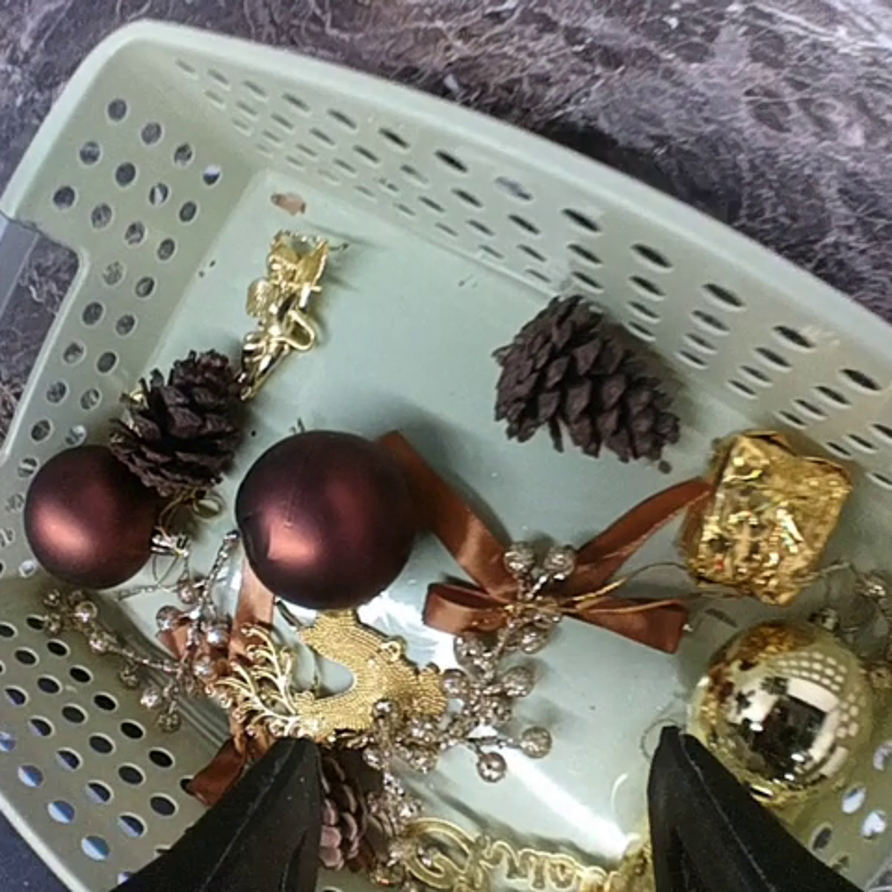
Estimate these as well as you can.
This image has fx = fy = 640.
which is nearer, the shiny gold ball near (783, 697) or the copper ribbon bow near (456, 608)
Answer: The shiny gold ball is closest.
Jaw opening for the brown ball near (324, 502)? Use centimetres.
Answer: I'd say 4.5 cm.
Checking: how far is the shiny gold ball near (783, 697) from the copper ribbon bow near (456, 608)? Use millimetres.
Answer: About 90 mm, straight-line.
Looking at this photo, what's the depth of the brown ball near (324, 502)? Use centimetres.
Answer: The brown ball near (324, 502) sits about 14.8 cm away.
